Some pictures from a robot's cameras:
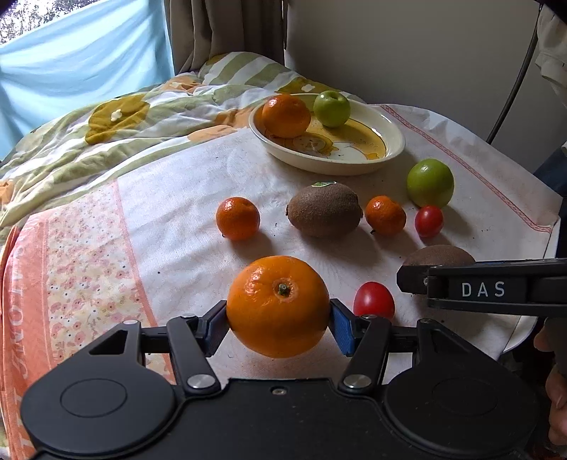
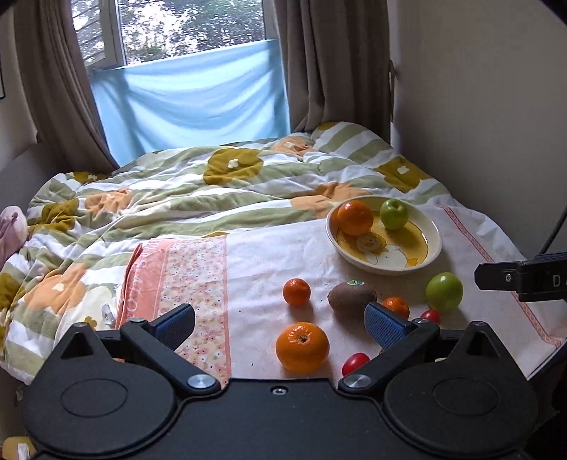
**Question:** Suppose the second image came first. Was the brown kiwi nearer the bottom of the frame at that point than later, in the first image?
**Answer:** Yes

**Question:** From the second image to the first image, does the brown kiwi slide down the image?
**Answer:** No

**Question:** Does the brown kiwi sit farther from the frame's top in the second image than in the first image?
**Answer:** Yes

